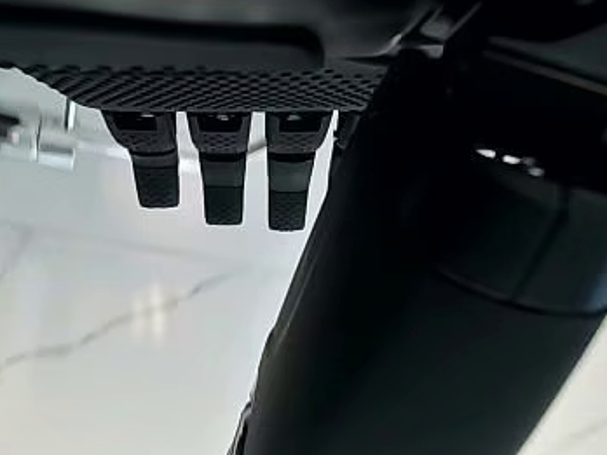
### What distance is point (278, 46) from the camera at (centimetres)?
6.5cm

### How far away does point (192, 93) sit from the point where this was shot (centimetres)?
9.6cm

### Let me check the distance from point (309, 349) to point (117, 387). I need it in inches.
30.0in

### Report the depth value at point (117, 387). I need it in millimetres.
752mm

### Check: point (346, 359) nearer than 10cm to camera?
yes

